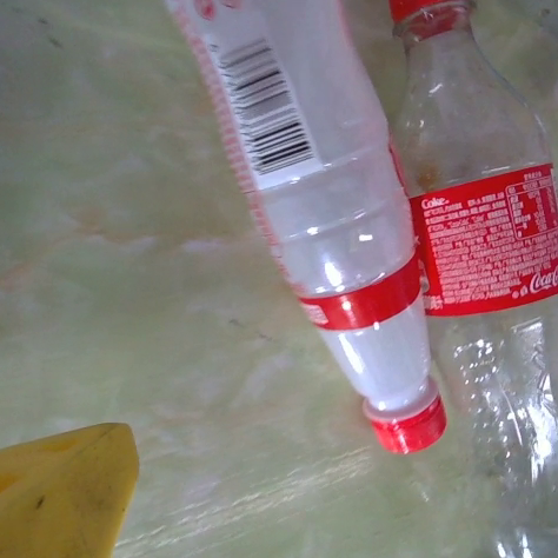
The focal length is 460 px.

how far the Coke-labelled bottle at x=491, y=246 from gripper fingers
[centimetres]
Straight-line range from the fingertips to the Coke-labelled bottle at x=491, y=246: 8.7 cm.
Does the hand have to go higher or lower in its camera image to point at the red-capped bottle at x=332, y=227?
In the wrist camera frame, the gripper points at the red-capped bottle at x=332, y=227 by going up.
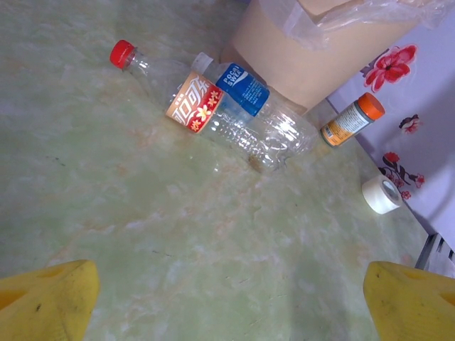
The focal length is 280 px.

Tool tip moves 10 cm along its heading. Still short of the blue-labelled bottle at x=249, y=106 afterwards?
yes
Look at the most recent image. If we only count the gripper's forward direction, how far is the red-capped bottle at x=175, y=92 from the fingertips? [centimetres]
Looking down the gripper's axis, the fingertips are behind the red-capped bottle at x=175, y=92 by 24.8 cm.
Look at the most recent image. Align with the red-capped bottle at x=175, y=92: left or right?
Horizontally, the red-capped bottle at x=175, y=92 is offset from the gripper to the left.
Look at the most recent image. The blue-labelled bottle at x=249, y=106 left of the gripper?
no
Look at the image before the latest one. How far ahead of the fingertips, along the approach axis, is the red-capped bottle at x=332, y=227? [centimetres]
Moving straight along its axis, the tool tip reaches the level of the red-capped bottle at x=332, y=227 after 6.1 cm.
